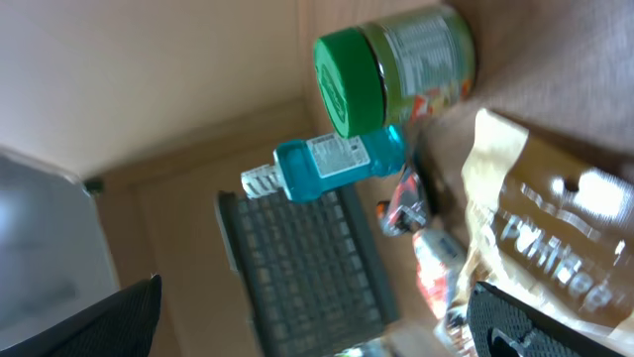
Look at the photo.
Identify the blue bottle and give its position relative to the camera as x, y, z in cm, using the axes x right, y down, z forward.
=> (1.6, -1.6, 34.1)
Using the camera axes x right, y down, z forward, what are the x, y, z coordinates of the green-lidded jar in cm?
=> (4.4, -6.2, 17.5)
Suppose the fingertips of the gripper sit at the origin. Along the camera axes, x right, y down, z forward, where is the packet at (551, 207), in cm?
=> (11.9, -2.0, 6.4)
